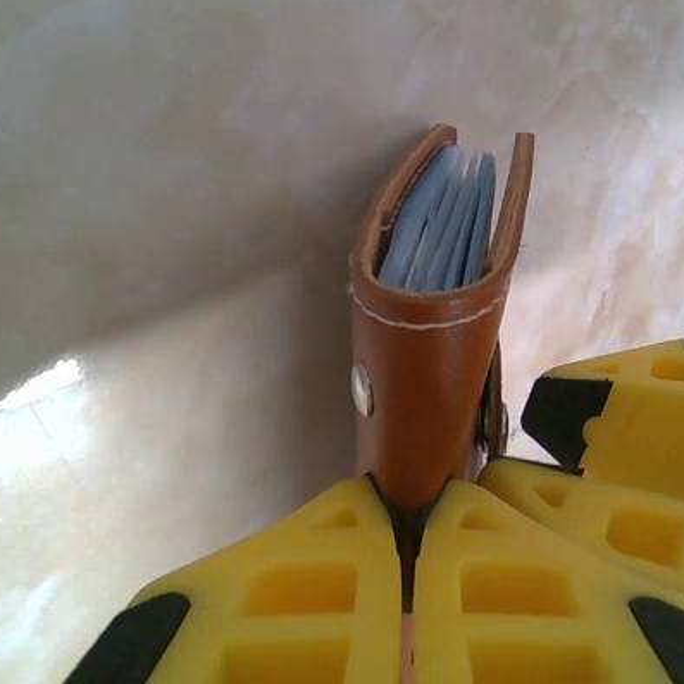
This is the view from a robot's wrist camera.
Prompt: How far back from the lens is the brown cover at (x=424, y=347)?
Response: approx. 8.7 cm

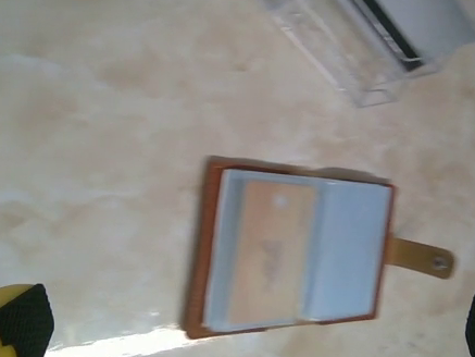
Prompt: How far back from the lens is the tan card at (x=276, y=222)?
Response: approx. 26.6 cm

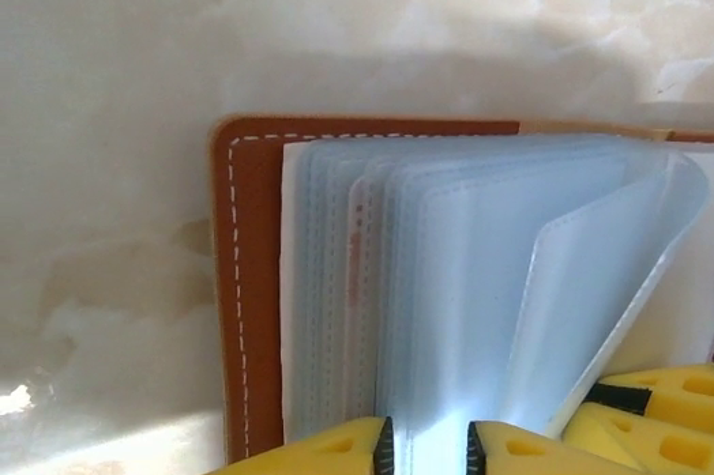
Prompt: How far back from the lens is the brown cover at (x=247, y=142)?
Response: approx. 8.3 cm

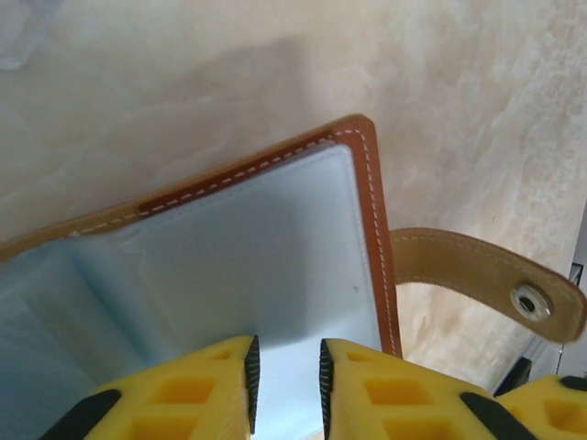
Prompt: How far back from the lens is the strap at (x=530, y=293)?
Response: approx. 8.8 cm

